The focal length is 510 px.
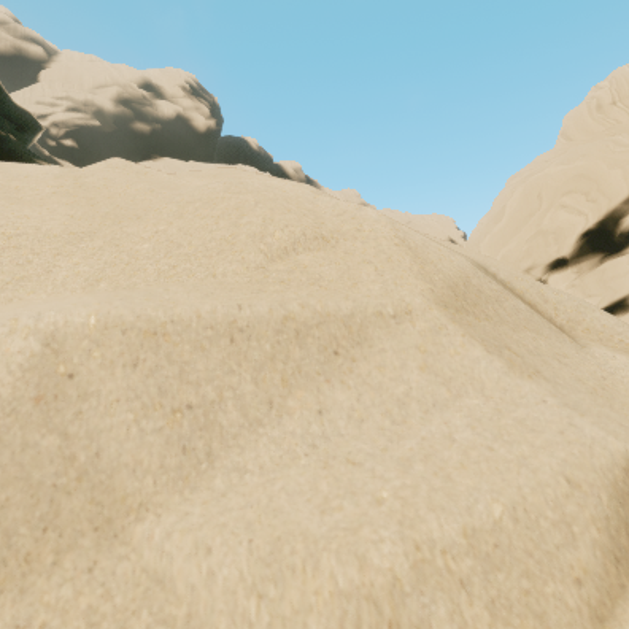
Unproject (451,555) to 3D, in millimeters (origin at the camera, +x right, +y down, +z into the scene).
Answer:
(131, 225, 474)

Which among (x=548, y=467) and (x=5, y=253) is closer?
(x=548, y=467)

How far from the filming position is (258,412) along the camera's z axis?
629 mm

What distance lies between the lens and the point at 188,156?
82179 mm

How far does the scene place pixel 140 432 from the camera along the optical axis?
0.59m

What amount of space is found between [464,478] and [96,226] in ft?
3.09

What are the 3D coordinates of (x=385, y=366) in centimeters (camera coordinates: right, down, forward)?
(10, 7, 71)

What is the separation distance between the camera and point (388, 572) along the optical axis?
0.46 meters

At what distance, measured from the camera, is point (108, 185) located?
148 centimetres

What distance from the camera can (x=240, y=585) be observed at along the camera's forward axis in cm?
47

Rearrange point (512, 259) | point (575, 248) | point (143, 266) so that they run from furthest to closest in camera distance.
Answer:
point (512, 259)
point (575, 248)
point (143, 266)

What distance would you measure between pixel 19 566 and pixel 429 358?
50cm

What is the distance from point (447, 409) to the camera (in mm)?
652

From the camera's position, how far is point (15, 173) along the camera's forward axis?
1.58 metres

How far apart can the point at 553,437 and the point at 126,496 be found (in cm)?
48

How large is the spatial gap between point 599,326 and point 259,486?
975 millimetres

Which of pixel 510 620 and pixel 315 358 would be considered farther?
pixel 315 358

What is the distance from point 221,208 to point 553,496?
89 centimetres

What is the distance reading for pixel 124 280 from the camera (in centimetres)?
92

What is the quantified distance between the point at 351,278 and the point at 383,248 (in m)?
0.14

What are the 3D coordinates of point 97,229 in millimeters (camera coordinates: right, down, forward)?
(-444, -181, 1130)

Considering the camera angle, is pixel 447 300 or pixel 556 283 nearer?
pixel 447 300

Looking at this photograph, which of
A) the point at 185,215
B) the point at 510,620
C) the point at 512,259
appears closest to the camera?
the point at 510,620
